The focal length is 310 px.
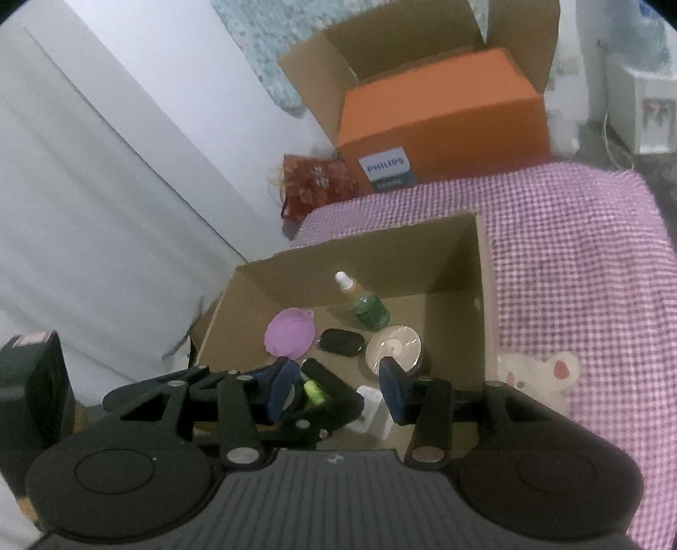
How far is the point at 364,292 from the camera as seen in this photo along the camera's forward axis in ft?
1.060

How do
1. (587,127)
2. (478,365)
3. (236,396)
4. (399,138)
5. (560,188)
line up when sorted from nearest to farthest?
(236,396) → (478,365) → (560,188) → (399,138) → (587,127)

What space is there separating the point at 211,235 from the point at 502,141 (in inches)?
44.39

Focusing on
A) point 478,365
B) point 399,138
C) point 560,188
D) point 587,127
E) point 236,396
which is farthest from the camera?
point 587,127

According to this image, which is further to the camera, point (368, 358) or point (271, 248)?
point (271, 248)

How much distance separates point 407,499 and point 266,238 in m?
1.207

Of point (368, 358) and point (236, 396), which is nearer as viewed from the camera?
point (236, 396)

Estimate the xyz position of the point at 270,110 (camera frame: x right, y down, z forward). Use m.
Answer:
(-0.283, -0.743, 1.149)

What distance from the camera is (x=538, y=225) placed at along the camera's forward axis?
0.321 metres

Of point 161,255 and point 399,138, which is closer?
point 399,138

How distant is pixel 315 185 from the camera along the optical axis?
102.2 centimetres

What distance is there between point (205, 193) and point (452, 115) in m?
0.889

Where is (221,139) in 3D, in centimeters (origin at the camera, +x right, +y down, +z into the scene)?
(-39.4, -50.5, 93.7)

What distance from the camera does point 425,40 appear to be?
0.631 m

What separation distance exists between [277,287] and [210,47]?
1.089m

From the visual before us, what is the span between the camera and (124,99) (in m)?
0.694

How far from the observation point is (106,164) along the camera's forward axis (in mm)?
830

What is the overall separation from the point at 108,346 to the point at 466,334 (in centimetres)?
109.3

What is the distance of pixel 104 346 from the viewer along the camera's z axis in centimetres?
85.4

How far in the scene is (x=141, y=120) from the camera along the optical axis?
0.769 metres

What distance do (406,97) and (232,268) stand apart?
1.048 meters

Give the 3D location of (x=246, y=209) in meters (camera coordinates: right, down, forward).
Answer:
(-0.327, -0.283, 1.073)

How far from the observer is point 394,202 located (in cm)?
47.8
